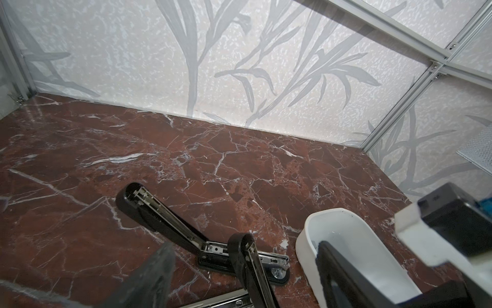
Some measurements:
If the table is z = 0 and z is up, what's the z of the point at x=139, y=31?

about 6.8 inches

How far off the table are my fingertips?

about 8.3 inches

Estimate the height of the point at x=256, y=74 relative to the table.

about 6.2 inches

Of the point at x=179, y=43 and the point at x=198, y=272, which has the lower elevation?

the point at x=198, y=272

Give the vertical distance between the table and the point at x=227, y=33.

about 9.0 inches

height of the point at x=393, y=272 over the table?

about 1.3 inches

